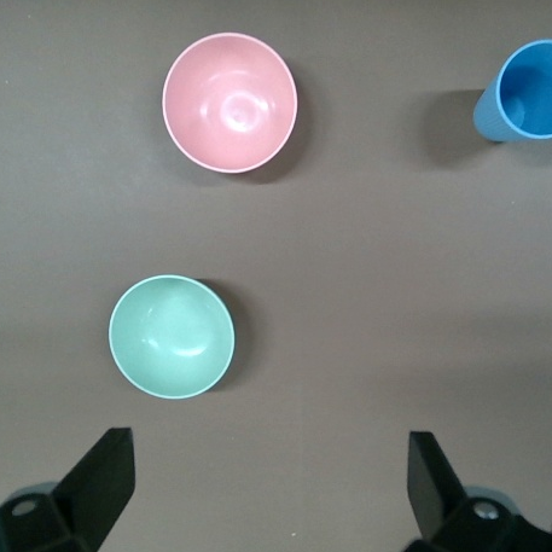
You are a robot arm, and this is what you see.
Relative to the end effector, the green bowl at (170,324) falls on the left.
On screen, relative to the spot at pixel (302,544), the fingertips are higher.
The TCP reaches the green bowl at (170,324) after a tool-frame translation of 14.2 cm left, 4.5 cm down and 37.4 cm forward.
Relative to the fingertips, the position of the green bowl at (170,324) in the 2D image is higher.
